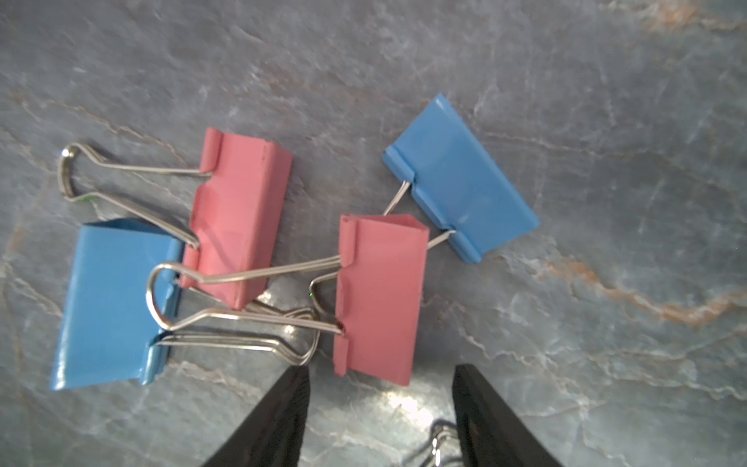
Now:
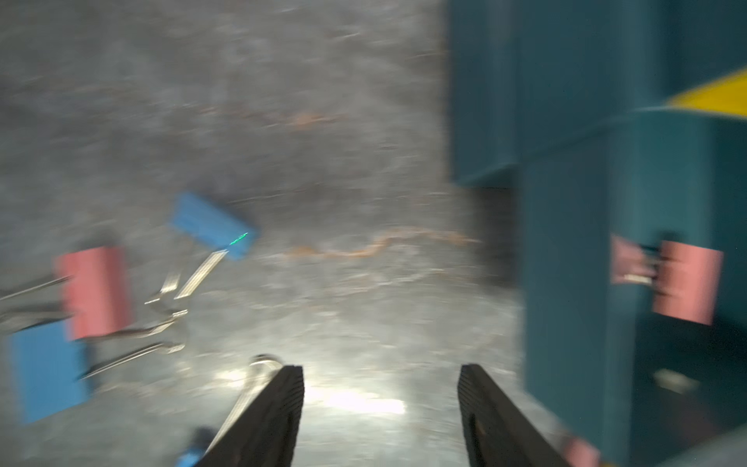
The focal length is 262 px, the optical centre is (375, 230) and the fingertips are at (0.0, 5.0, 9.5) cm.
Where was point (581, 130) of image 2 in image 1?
out of view
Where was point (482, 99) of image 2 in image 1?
out of view
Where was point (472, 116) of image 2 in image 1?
out of view
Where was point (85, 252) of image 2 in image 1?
[241, 142]
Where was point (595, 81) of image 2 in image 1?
out of view
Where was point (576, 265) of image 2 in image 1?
out of view
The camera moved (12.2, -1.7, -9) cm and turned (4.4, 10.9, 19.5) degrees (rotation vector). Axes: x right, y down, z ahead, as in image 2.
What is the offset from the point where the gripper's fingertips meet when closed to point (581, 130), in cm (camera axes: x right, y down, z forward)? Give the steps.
Same point in image 1: out of view, so can't triangulate
Depth by eye: about 12.4 cm
Right of the camera: about 9.8 cm
Down from the camera: about -4.4 cm
From the fingertips = (right, down, depth) - fingertips = (9.8, -4.4, 12.4) - (0.0, 5.0, 9.5) = (9.8, -9.4, 2.9) cm
If I closed now, would that point be between the fingertips? no
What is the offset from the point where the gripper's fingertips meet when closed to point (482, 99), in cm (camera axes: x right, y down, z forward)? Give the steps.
Same point in image 1: out of view, so can't triangulate
Depth by eye: about 19.5 cm
Right of the camera: about 7.9 cm
Down from the camera: about -9.1 cm
From the fingertips = (right, down, depth) - fingertips = (7.9, -9.1, 19.5) - (0.0, 5.0, 9.5) = (7.9, -14.1, 10.0) cm
If I closed now, would that point be between the fingertips? no
